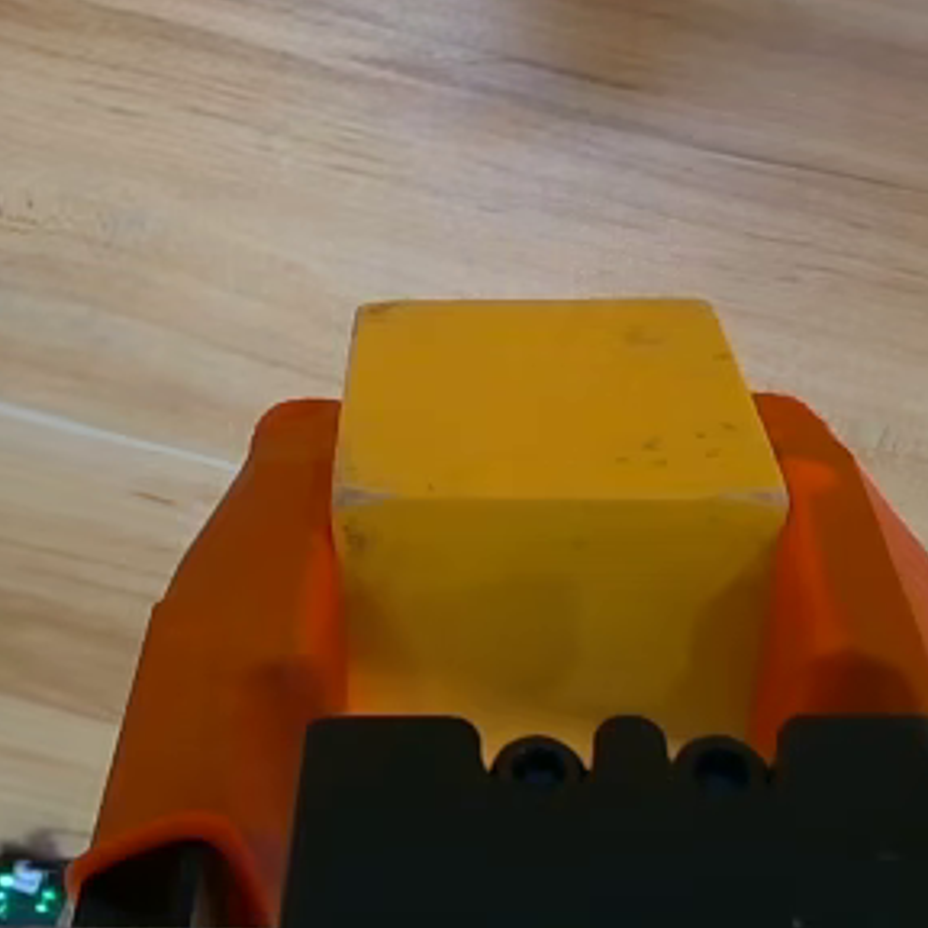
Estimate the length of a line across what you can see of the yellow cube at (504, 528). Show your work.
Physical size ≈ 4.3 cm
Edge pixels: (333, 528), (784, 528)
Size in pixels = 784 − 333 = 451 px
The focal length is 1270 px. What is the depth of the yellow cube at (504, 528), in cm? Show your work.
Distance from the camera = focal length × physical size / size in pixels = 1270 × 4.3 / 451 = 12.1 cm
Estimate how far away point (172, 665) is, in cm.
10.3
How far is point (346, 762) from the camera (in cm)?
8.1
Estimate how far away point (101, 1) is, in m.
0.227
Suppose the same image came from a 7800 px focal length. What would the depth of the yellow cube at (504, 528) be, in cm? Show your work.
Distance from the camera = focal length × physical size / size in pixels = 7800 × 4.3 / 451 = 74.4 cm
